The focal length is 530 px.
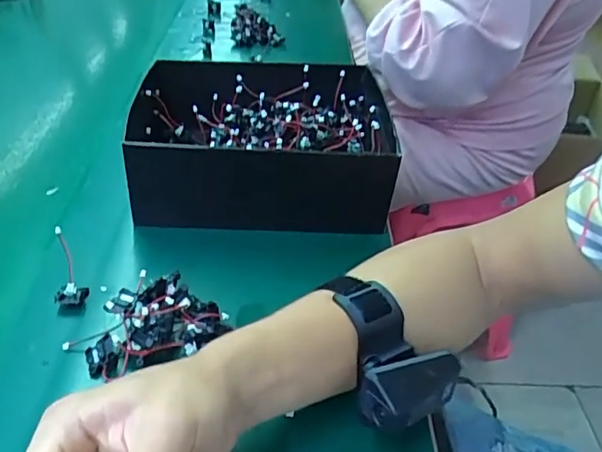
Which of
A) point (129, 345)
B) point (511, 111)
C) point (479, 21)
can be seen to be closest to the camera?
point (129, 345)

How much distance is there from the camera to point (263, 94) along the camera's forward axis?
52.3 centimetres

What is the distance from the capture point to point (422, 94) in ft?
2.53

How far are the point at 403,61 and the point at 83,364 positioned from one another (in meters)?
0.56

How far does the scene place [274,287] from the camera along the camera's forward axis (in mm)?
437

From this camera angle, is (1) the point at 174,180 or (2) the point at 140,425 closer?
(2) the point at 140,425

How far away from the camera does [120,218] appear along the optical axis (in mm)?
476

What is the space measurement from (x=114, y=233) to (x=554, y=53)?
73.2 cm

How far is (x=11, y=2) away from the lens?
120.2 centimetres

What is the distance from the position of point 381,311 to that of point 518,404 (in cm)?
103.6

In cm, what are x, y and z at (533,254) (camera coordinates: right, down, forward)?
(15.7, 1.9, 37.4)

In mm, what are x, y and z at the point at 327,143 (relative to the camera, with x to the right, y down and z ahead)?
(25, -80, 519)

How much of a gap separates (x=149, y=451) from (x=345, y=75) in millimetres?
456

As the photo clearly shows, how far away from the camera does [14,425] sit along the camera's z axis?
0.34m

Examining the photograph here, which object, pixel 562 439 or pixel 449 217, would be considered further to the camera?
pixel 562 439

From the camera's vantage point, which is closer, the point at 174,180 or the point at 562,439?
the point at 174,180

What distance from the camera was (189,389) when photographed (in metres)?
0.24

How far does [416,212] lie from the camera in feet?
3.33

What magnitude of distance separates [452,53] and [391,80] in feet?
0.29

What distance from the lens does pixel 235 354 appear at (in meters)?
0.28

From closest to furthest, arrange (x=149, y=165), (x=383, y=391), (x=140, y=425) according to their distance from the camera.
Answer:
(x=140, y=425)
(x=383, y=391)
(x=149, y=165)

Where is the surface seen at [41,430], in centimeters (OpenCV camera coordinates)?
(-11.0, 8.7, 21.9)

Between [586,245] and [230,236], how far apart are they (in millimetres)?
278
